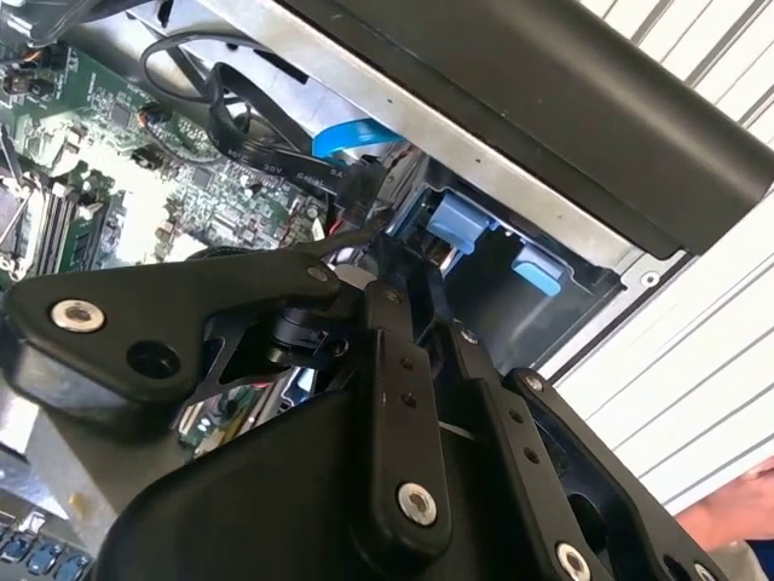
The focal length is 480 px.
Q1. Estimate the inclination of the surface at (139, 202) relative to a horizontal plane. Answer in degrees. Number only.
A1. 2

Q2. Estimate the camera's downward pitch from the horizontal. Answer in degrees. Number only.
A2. 58

